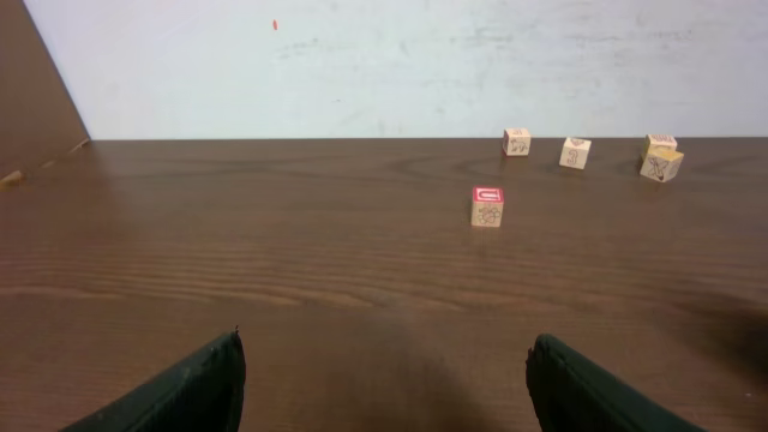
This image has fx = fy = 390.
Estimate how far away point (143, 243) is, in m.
0.407
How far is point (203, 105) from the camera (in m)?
0.598
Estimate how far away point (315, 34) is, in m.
0.530
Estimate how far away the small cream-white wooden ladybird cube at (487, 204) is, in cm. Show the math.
Actual size ~ 4.1 cm
Edge pixels: (486, 226), (489, 187)
Apparent size = sqrt((489 - 486)**2 + (226 - 187)**2) = 39 px
Depth = focal length * actual size / apparent size = 390 * 4.1 / 39 = 41.0 cm
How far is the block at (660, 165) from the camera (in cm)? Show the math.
Actual size ~ 3.6 cm
Edge pixels: (655, 179), (667, 150)
Apparent size = sqrt((667 - 655)**2 + (179 - 150)**2) = 31 px
Depth = focal length * actual size / apparent size = 390 * 3.6 / 31 = 45.3 cm
